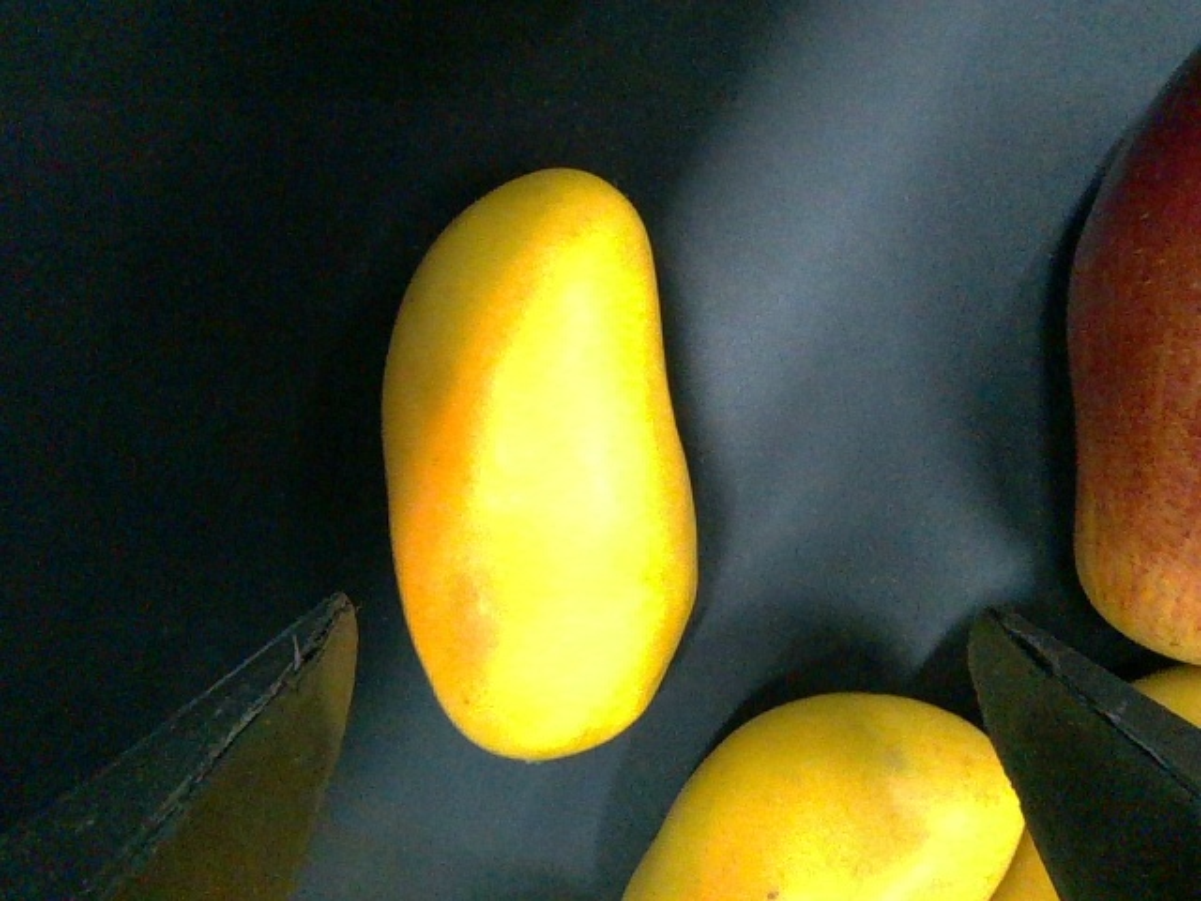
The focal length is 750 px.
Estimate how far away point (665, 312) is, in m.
0.174
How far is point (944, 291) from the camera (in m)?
0.164
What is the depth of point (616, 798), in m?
0.187
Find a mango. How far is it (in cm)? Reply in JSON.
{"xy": [539, 460], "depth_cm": 13.6}
